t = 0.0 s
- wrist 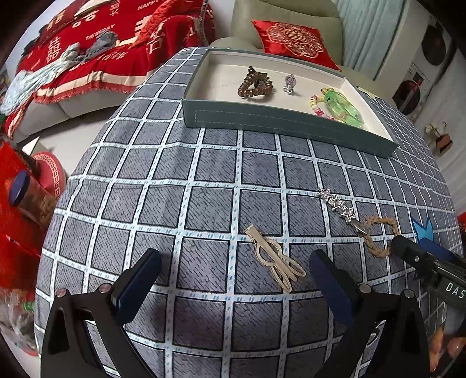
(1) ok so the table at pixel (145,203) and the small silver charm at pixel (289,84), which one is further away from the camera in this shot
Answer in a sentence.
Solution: Comparing the table at pixel (145,203) with the small silver charm at pixel (289,84), the object at greater depth is the small silver charm.
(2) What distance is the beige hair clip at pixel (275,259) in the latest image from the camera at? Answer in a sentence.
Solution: In camera coordinates, the beige hair clip at pixel (275,259) in the latest image has a depth of 12.1 cm.
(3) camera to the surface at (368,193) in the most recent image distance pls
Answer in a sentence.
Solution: Relative to the camera, the surface at (368,193) in the most recent image sits at a depth of 16.0 cm.
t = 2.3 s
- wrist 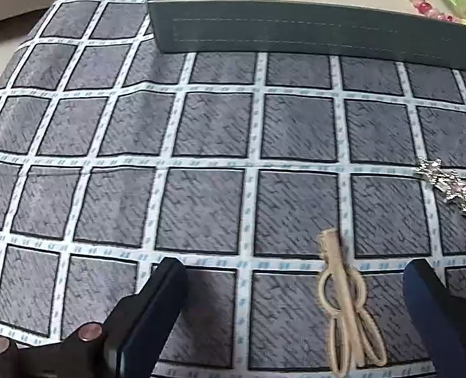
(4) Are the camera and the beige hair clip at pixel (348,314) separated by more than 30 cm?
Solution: No
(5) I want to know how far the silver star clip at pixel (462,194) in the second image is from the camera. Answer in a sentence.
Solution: The picture puts the silver star clip at pixel (462,194) in the second image at a depth of 12.6 cm.
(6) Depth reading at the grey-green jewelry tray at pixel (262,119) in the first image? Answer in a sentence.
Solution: Measured from the camera, the grey-green jewelry tray at pixel (262,119) in the first image is 16.5 cm away.
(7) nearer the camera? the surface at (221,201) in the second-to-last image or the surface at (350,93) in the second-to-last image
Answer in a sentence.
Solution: Of the surface at (221,201) in the second-to-last image and the surface at (350,93) in the second-to-last image, nearest the camera position is the surface at (221,201) in the second-to-last image.
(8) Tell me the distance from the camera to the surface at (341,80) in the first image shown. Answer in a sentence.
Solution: Relative to the camera, the surface at (341,80) in the first image shown sits at a depth of 26.9 cm.
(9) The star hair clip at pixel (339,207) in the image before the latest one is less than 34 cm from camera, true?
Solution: Yes
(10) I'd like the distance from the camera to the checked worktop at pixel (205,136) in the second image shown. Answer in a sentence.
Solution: The depth of the checked worktop at pixel (205,136) in the second image shown is 15.4 cm.
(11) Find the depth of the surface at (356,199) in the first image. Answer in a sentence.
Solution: The camera sees the surface at (356,199) in the first image at a depth of 15.4 cm.
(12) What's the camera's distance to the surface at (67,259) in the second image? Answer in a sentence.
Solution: The range from the camera to the surface at (67,259) in the second image is 13.4 cm.
